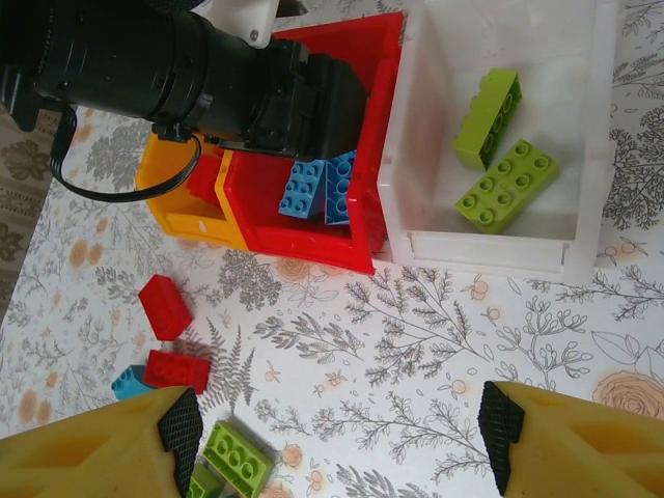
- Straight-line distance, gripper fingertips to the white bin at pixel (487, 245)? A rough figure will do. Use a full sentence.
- Measured at the fingertips, my distance to the white bin at pixel (487, 245) is 18 cm.
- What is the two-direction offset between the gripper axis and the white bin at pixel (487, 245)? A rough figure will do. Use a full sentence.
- It's 9 cm to the right and 3 cm down in the gripper's frame.
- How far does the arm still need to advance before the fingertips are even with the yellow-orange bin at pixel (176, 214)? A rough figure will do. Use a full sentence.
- Moving straight along its axis, the tool tip reaches the level of the yellow-orange bin at pixel (176, 214) after 30 cm.
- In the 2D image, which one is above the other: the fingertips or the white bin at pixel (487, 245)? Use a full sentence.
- The white bin at pixel (487, 245) appears above the fingertips in the 2D image.
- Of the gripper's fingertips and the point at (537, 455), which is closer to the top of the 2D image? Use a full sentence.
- The gripper's fingertips are closer to the top edge than the point at (537, 455).
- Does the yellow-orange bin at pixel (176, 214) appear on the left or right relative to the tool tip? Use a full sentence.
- From the hand's current position, the yellow-orange bin at pixel (176, 214) is to the left.
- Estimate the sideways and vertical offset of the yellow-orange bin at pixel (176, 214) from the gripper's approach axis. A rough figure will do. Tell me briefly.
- It's 15 cm to the left and 7 cm down.
